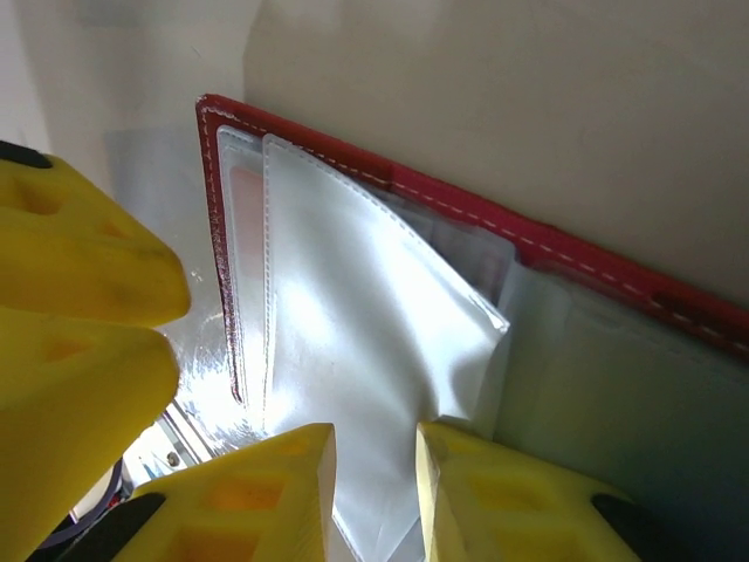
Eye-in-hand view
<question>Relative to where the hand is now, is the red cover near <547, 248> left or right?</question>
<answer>Right</answer>
